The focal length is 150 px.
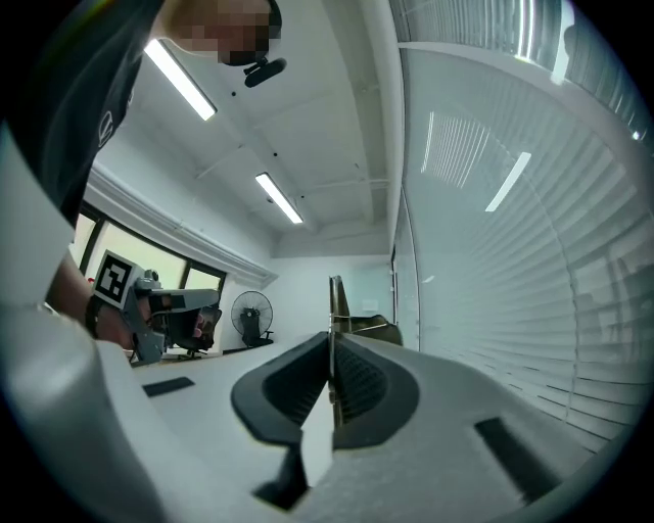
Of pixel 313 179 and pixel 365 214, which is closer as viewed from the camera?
pixel 313 179

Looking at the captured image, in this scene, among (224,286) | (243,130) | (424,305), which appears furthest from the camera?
(224,286)

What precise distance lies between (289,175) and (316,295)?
2.433m

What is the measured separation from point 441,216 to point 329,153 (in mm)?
2068

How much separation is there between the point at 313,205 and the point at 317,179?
0.764 metres

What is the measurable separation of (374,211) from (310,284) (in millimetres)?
2161

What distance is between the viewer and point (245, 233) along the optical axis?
331.6 cm

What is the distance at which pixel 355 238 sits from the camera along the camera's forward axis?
3500 mm

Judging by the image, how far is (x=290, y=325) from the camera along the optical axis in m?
3.197

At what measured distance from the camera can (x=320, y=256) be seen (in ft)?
11.818

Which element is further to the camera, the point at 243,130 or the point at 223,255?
the point at 223,255

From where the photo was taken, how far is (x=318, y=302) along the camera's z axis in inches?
125.17

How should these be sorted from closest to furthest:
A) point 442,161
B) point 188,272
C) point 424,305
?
point 442,161
point 424,305
point 188,272

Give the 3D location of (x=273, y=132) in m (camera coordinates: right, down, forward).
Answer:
(-0.765, -1.779, 1.728)

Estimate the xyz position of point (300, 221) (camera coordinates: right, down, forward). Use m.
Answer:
(-0.496, -0.700, 2.741)

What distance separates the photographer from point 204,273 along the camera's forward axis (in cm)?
275.8

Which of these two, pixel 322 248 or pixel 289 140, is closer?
pixel 289 140

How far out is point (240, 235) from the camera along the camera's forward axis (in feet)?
10.435

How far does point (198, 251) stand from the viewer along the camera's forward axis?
2434 millimetres

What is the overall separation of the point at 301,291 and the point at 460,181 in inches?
131.34

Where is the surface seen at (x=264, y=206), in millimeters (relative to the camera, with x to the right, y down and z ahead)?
(-1453, -1198, 3259)

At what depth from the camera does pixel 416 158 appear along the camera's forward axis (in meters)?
0.804

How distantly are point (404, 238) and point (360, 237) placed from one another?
199.0 cm
